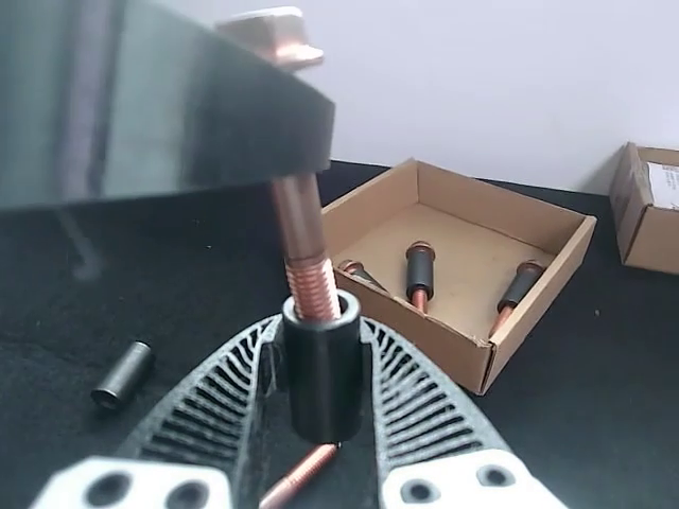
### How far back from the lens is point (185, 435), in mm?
Approximately 89 mm.

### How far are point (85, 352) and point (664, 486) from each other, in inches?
Approximately 13.8 in.

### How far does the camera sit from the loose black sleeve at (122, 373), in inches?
Approximately 11.5 in.

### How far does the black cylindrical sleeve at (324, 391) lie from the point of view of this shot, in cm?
Approximately 12.0 cm.

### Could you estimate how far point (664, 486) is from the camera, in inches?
Approximately 9.0 in.

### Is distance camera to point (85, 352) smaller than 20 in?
Yes.

